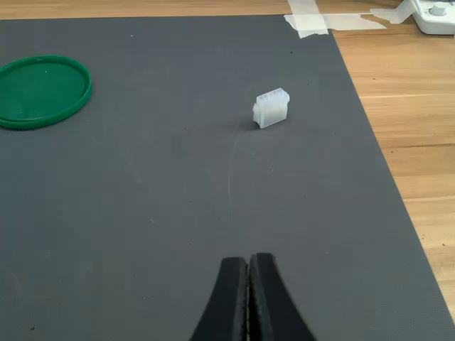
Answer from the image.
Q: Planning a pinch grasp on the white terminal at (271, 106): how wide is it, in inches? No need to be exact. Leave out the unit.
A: 1
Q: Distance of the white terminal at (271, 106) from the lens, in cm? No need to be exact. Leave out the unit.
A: 33
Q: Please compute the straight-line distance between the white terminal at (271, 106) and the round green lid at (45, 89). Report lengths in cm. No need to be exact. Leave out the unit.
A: 19
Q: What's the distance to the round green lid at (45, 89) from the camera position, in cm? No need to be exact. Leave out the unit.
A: 36
